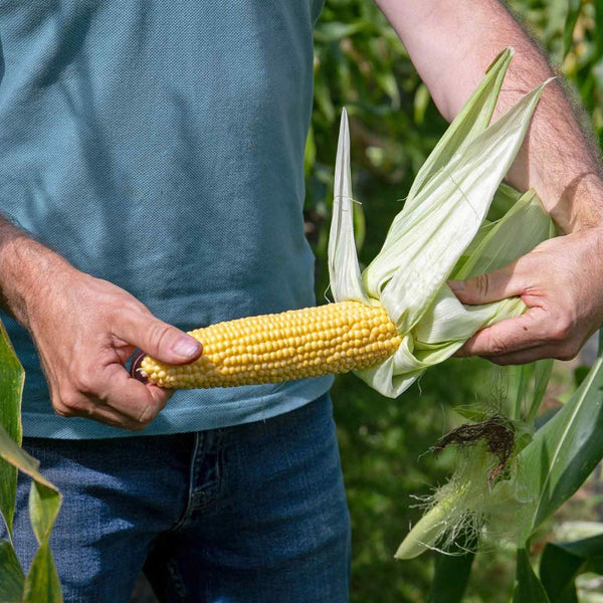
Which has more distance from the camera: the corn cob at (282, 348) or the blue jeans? Probably the blue jeans.
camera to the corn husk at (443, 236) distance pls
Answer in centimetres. Maybe 106.8 centimetres.
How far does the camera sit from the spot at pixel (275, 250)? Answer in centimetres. Roughly 118.9 centimetres from the viewpoint.
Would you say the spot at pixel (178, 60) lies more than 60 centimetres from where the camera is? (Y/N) Y.
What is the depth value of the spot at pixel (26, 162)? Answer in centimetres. 110.3 centimetres or so.
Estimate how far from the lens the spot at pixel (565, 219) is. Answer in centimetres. The depth is 111.3 centimetres.
